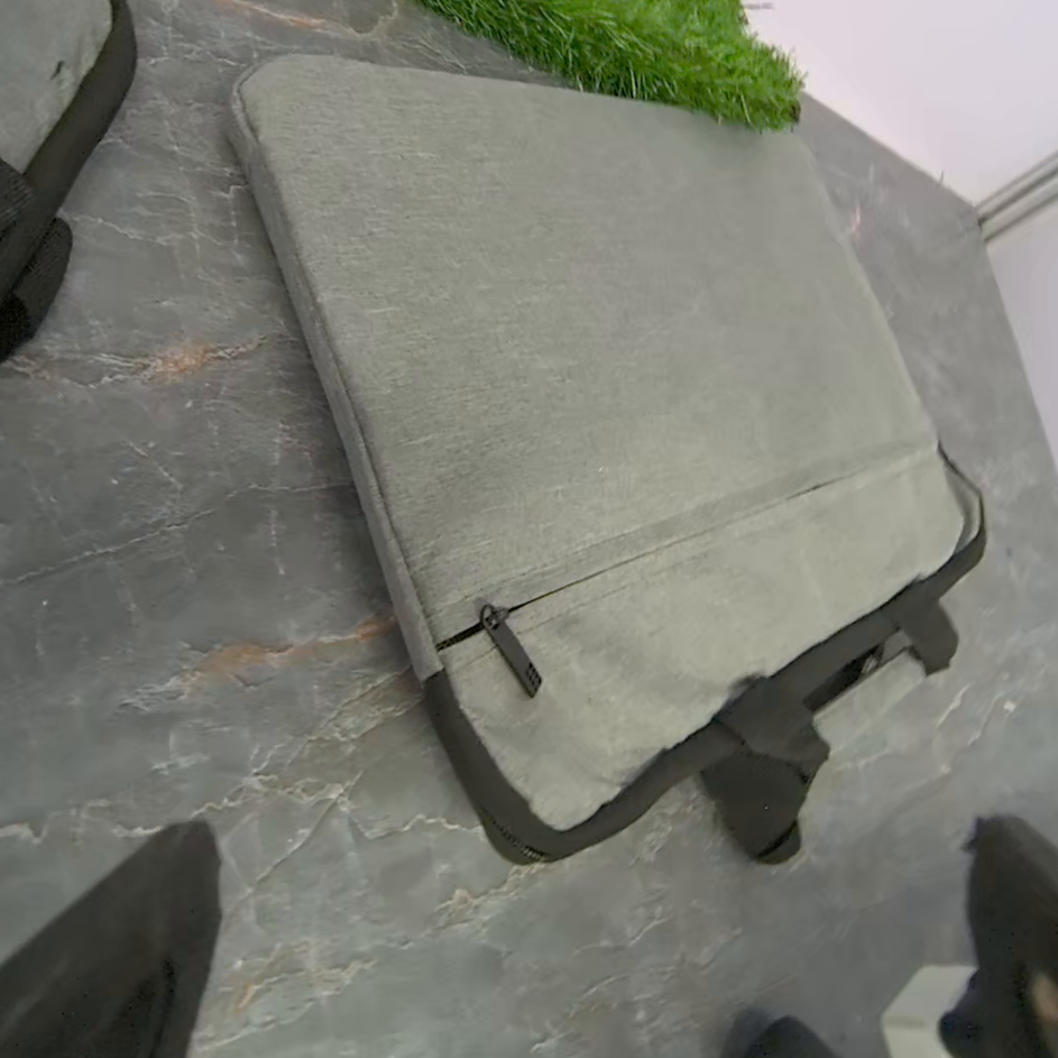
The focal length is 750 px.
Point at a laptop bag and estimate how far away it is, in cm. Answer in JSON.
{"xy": [594, 360], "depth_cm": 32.4}
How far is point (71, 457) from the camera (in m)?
0.24
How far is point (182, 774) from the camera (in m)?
0.22
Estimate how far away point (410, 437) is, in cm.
26.3
